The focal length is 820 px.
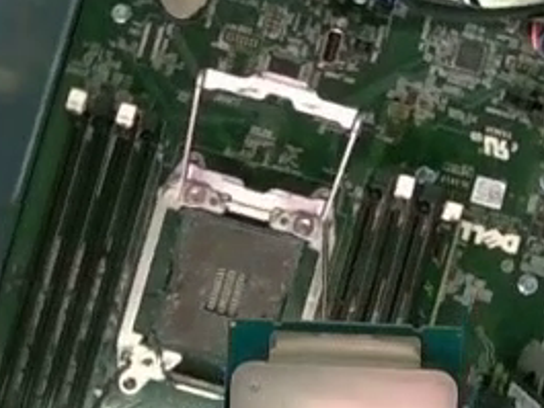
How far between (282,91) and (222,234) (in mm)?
77

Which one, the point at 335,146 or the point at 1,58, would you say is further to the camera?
the point at 335,146

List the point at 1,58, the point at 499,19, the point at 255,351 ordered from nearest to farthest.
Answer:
the point at 255,351 < the point at 1,58 < the point at 499,19

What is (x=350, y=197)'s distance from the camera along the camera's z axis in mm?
341

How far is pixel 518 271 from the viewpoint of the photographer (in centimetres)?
34.3

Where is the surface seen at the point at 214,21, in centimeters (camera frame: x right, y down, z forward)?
(-2.4, -7.7, 33.8)

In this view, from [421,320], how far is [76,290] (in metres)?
0.142

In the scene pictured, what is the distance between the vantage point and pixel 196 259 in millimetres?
341

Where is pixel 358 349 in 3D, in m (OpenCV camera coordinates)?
(0.017, 0.028, 0.160)

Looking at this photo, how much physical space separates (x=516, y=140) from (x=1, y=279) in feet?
0.730

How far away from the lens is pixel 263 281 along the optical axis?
1.121 feet

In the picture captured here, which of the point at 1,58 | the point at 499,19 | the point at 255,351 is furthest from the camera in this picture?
the point at 499,19

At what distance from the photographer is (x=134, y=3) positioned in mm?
338

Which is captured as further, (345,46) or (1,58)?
(345,46)

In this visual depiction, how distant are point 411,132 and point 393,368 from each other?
0.198m

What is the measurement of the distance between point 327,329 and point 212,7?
208mm

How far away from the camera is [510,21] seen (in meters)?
0.337

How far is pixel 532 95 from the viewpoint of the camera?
0.338 m

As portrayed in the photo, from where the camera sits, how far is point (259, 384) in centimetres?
15.6

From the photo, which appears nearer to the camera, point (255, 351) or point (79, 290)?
point (255, 351)

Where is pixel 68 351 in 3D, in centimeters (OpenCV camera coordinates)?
(-8.3, 6.0, 34.4)

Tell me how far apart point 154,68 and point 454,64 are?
12.6 centimetres

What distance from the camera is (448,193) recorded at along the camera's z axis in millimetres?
341
